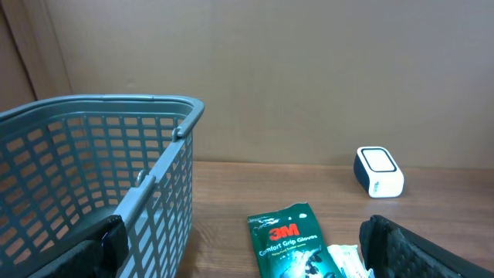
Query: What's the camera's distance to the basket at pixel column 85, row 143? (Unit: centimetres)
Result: 50
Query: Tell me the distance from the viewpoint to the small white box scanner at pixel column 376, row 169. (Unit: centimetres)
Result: 63
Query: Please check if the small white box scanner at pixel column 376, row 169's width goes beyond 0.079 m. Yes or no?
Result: yes
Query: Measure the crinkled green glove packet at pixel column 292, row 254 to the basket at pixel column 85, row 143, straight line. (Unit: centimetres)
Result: 46
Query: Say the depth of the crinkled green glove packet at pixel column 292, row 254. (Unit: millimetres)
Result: 440
